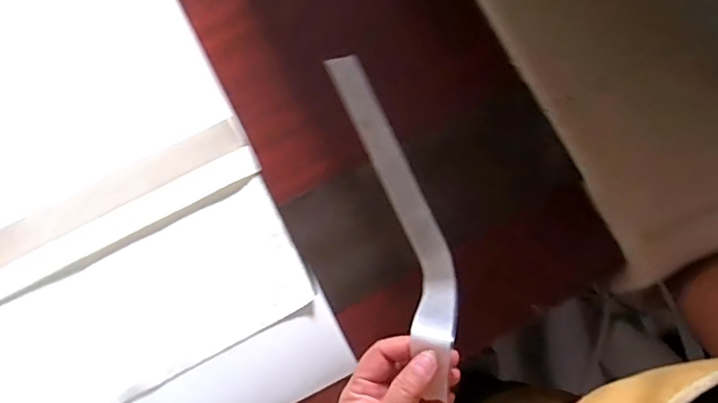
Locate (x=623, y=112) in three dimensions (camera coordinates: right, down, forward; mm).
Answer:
(281, -94, 541)

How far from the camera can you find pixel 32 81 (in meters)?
0.64

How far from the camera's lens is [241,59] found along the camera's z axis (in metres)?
0.59

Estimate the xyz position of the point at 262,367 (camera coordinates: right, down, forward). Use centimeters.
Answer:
(-9.4, 16.5, 52.8)

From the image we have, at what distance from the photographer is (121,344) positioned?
1.774 ft

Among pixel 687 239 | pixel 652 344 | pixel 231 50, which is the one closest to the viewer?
pixel 687 239

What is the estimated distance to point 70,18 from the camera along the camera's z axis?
64.6cm

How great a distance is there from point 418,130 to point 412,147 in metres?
0.02

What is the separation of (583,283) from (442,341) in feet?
0.81

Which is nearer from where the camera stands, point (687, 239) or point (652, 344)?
point (687, 239)

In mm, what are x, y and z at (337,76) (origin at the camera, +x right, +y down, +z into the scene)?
(-21, -132, 572)

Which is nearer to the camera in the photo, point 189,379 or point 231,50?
point 189,379

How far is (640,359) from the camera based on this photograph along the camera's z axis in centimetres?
116.4

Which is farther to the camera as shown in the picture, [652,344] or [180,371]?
[652,344]

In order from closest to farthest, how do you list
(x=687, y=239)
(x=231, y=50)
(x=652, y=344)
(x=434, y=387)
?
(x=434, y=387), (x=687, y=239), (x=231, y=50), (x=652, y=344)

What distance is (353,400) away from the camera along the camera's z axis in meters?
0.37

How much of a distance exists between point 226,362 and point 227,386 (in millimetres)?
23

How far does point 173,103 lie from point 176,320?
0.23 m

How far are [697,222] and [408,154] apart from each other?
1.012 feet

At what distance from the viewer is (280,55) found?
60.2cm

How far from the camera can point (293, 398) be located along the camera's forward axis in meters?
0.52

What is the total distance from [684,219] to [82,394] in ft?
2.05

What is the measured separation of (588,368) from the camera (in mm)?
1181
